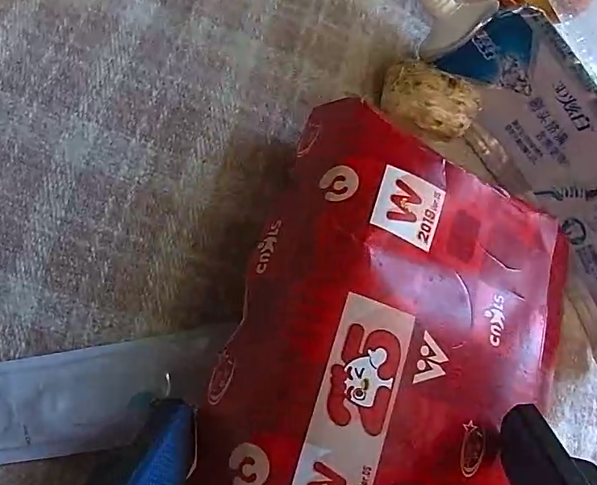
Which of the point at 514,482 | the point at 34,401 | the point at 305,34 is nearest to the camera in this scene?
the point at 514,482

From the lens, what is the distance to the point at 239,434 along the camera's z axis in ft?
0.332

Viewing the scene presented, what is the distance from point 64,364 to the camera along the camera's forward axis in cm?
12.3

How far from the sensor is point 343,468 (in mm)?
96

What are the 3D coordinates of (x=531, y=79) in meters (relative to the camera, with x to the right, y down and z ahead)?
(0.083, -0.061, 0.160)

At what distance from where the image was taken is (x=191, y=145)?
0.148 m

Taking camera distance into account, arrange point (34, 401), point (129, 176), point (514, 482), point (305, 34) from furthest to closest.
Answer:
point (305, 34) → point (129, 176) → point (34, 401) → point (514, 482)

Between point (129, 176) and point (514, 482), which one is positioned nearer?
point (514, 482)

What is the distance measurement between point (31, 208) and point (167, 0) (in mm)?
82

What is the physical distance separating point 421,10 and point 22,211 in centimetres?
17.1

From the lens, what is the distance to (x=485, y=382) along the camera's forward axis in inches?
4.43

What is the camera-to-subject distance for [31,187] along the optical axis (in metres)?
0.128

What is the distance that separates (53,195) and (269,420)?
88 mm

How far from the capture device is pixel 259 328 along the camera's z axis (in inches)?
4.47

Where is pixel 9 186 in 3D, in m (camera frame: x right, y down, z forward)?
(-0.083, -0.017, 0.125)

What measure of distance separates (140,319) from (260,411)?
51 mm

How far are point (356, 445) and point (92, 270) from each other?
0.085m

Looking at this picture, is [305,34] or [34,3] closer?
[34,3]

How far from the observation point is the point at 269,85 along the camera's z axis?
0.161 metres

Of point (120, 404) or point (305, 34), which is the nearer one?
point (120, 404)

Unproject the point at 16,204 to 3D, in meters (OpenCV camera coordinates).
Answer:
(-0.081, -0.012, 0.126)

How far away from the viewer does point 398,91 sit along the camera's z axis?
15.8cm

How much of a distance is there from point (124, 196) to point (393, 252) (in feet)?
0.256
